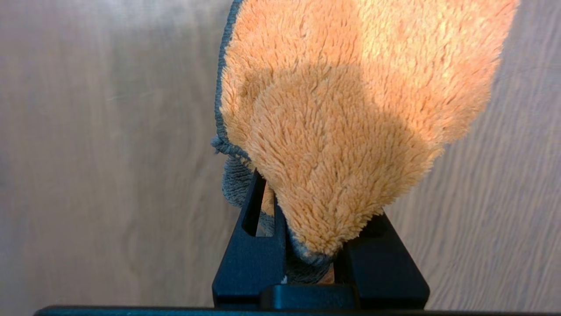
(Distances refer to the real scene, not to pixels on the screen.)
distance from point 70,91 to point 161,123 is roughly 7.8 centimetres
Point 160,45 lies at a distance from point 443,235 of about 30.2 centimetres.
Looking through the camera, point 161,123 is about 23.8 centimetres away.
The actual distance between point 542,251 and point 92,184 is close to 43.3 centimetres.
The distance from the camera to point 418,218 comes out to 26.0 centimetres.
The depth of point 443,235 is 26.4 centimetres.
